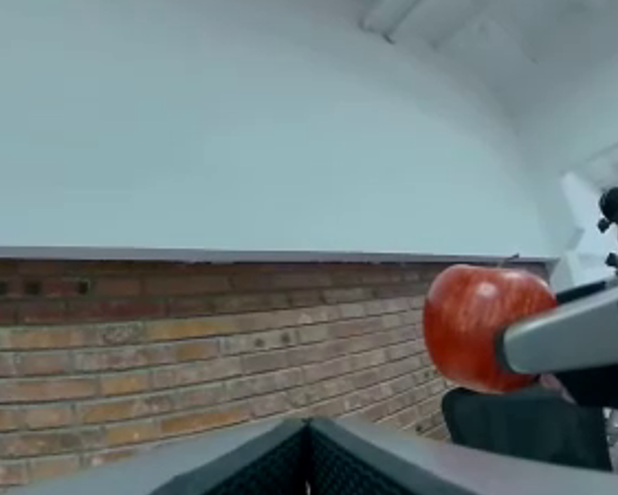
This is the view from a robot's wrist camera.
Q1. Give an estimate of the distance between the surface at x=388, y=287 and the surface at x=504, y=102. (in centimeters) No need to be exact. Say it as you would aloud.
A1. Two hundred sixty-one centimetres

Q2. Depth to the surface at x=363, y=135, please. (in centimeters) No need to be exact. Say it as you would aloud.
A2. One hundred twenty-nine centimetres

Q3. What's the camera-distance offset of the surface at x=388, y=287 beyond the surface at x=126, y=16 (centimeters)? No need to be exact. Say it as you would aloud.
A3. Forty-four centimetres

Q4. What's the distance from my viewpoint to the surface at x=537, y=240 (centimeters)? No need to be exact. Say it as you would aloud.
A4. Two hundred twenty-two centimetres

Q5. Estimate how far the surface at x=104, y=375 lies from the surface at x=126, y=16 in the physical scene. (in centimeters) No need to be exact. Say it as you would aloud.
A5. One hundred two centimetres

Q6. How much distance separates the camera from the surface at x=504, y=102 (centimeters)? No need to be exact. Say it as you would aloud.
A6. Two hundred seventy-four centimetres

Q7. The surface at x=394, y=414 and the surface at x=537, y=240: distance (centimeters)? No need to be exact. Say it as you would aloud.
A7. One hundred ninety-four centimetres

